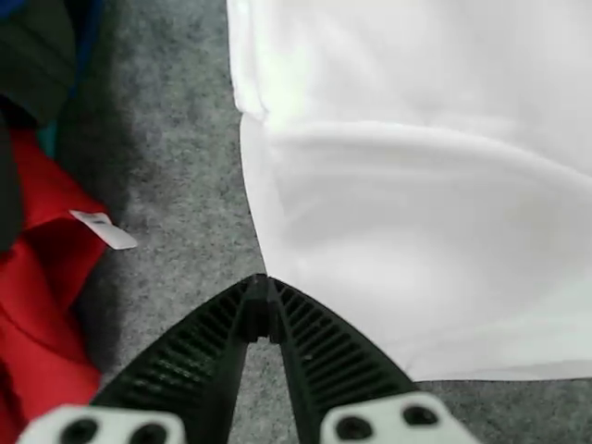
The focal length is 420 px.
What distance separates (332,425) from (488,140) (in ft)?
0.357

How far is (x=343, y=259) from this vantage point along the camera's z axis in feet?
0.497

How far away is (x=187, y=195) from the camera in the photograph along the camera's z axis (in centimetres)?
14.6

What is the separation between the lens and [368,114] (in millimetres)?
136

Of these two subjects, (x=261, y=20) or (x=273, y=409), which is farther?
(x=273, y=409)

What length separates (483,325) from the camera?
15.6 cm

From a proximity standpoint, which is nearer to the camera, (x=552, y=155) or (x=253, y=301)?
(x=253, y=301)

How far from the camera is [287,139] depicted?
0.448ft

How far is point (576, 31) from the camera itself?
0.434ft

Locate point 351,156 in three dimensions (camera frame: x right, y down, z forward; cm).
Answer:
(2.2, -2.0, 14.0)

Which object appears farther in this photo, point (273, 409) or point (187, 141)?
point (273, 409)

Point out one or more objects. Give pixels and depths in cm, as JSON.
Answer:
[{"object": "small white tag", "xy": [104, 230], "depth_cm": 12.3}]

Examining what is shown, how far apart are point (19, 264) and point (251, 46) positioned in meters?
0.093

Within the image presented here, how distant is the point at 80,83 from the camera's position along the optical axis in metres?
0.138

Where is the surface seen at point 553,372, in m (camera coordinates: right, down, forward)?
(0.102, 0.059, 0.161)

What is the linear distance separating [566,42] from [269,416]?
16.8 centimetres

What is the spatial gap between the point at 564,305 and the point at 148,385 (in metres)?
0.146

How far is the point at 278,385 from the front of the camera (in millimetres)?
163
